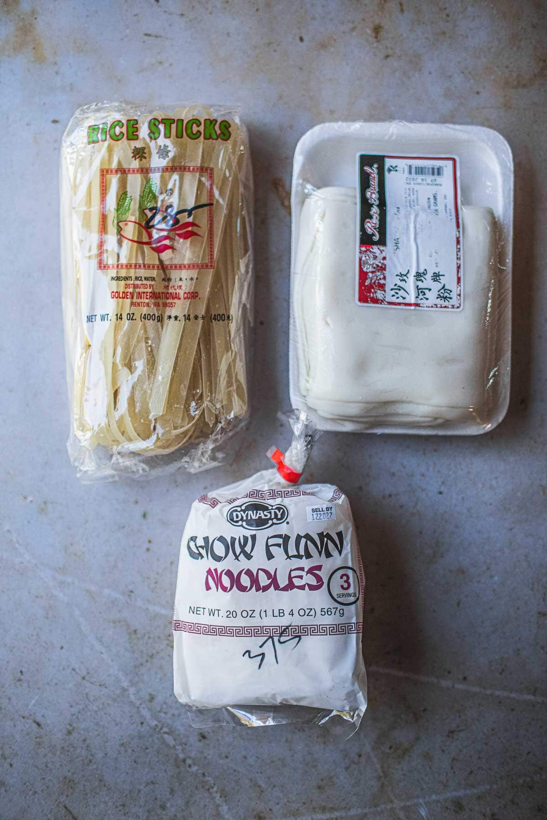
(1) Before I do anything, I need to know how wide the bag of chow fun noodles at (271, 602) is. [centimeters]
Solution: 13.3
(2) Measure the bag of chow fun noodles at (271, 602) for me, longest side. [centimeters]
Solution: 22.5
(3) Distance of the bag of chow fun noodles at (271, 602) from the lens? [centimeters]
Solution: 50.8
